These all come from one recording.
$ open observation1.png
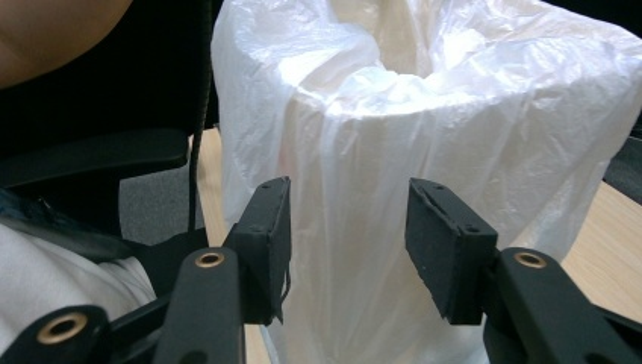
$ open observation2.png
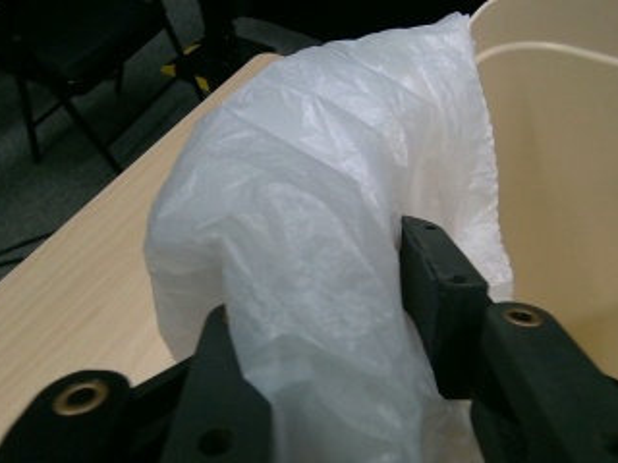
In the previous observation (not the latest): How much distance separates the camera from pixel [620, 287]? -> Close to 38.3 centimetres.
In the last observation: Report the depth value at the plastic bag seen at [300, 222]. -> It's about 7.6 centimetres away.
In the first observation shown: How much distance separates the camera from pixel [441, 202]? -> The depth is 8.0 centimetres.
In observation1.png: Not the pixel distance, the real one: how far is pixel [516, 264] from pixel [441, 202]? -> Roughly 2.1 centimetres.
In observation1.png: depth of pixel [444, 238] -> Somewhere near 7.4 centimetres.
